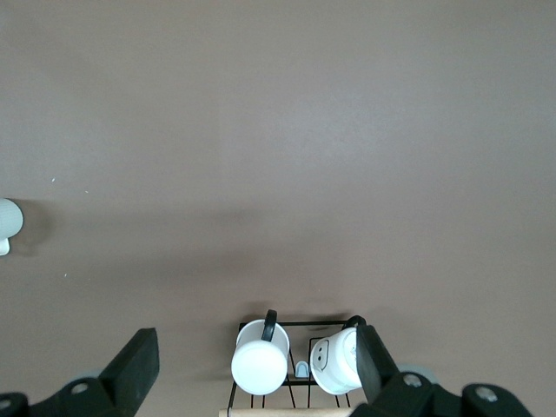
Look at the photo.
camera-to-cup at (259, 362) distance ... 51.1 cm.
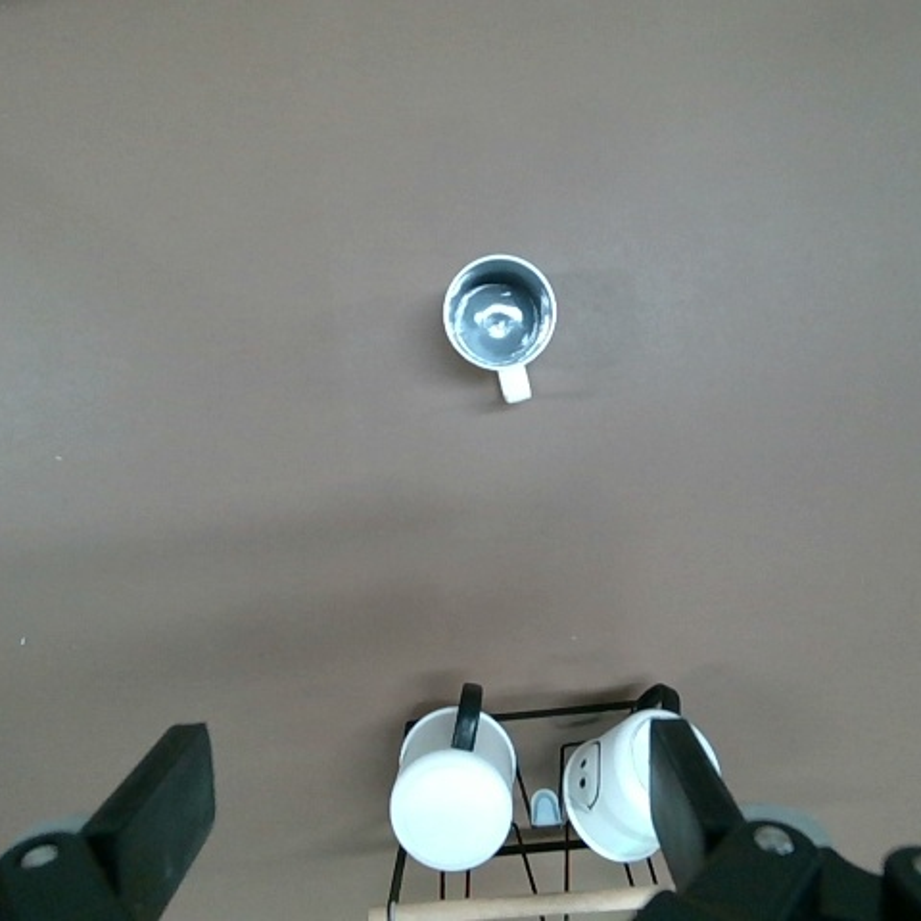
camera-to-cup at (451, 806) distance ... 51.6 cm.
